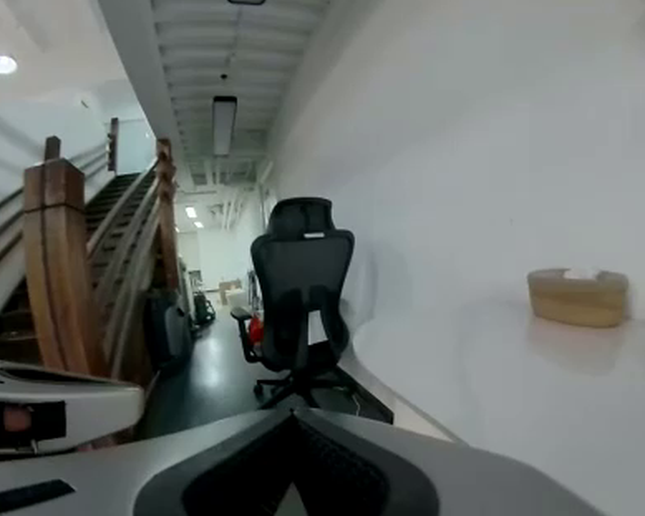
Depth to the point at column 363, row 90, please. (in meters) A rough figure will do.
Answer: The point at column 363, row 90 sits about 1.17 meters away.
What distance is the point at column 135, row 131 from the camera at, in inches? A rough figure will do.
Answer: The depth is 153 inches.
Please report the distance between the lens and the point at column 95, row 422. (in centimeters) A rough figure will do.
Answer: Estimated at 8 centimeters.
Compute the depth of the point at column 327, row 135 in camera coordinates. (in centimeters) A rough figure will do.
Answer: I'd estimate 161 centimeters.
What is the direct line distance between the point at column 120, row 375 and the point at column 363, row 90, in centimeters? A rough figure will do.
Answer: About 195 centimeters.
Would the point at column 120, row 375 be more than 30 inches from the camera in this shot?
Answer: yes
